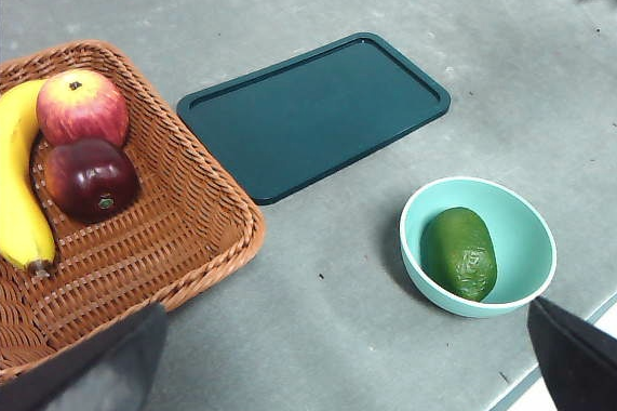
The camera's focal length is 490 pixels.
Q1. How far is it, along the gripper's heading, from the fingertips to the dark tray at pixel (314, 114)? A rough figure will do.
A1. approx. 41 centimetres

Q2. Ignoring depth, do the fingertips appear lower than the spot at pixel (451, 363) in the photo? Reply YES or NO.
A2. NO

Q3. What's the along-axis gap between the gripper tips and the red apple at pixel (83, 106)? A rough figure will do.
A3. approx. 29 centimetres

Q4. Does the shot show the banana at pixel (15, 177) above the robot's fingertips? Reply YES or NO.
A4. YES

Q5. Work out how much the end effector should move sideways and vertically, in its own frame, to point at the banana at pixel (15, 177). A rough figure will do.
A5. left 26 centimetres and down 5 centimetres

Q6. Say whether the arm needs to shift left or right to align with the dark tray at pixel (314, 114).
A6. left

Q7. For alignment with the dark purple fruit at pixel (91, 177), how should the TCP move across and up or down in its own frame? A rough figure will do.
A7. left 19 centimetres and down 5 centimetres

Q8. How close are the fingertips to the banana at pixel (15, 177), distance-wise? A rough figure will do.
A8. approx. 36 centimetres

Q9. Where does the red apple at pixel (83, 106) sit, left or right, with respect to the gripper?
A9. left

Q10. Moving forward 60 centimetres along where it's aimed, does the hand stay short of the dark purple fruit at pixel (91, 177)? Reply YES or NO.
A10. NO

